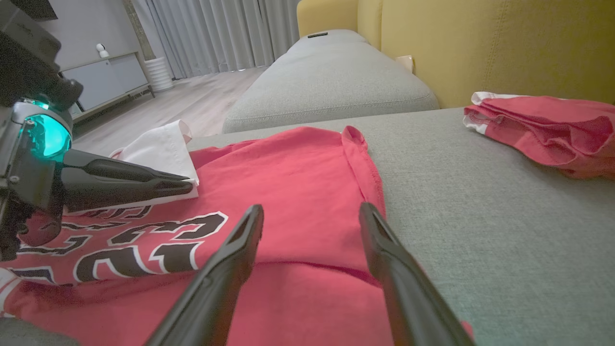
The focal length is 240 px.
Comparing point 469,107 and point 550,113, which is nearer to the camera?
point 550,113

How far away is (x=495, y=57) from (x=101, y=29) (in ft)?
11.934

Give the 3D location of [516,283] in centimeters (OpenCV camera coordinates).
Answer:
(12.1, 5.3, 13.3)

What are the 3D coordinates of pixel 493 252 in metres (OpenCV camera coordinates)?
(0.120, 0.039, 0.149)

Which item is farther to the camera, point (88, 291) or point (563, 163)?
point (563, 163)

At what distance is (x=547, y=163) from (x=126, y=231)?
0.332 m

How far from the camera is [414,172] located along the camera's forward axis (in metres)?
0.224

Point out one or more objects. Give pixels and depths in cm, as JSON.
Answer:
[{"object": "yellow backrest", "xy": [480, 43], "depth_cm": 44.0}, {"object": "red fabric", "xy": [288, 168], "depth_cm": 22.9}]

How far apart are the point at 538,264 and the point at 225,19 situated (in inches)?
159.59

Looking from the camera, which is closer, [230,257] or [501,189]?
[230,257]

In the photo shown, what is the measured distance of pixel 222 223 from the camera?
6.78 inches

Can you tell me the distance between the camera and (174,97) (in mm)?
2598

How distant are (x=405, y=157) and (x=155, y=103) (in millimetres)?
2966

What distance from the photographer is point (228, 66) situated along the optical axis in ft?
11.526

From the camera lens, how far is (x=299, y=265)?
0.460ft

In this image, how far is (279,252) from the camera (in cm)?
14.0

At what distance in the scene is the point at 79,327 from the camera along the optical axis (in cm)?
13.6

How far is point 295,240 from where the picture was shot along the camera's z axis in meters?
0.146
